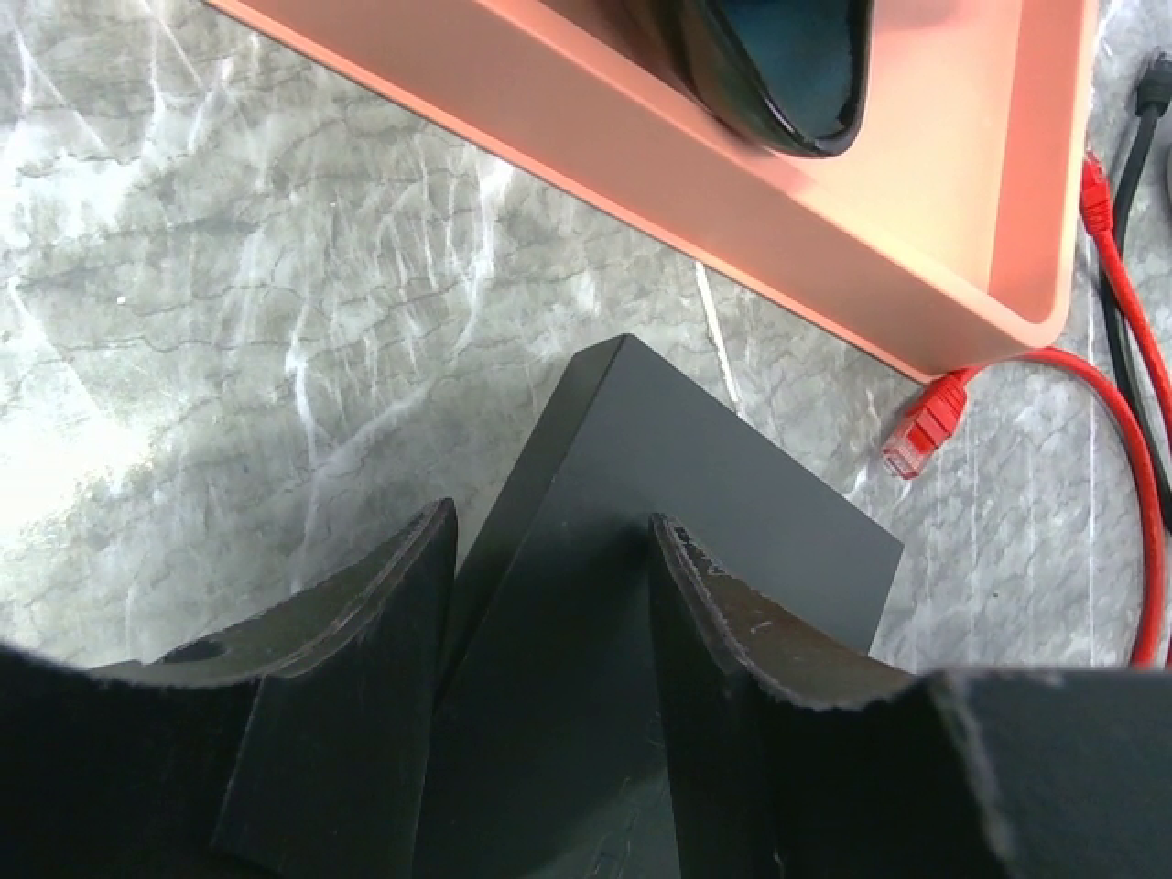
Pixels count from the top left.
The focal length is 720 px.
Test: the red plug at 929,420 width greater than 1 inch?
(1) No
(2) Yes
(1) No

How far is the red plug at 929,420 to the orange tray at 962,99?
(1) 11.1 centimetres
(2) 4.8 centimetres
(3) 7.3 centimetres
(1) 11.1 centimetres

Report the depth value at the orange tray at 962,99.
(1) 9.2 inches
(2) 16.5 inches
(1) 9.2 inches

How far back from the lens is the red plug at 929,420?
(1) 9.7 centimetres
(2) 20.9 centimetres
(2) 20.9 centimetres

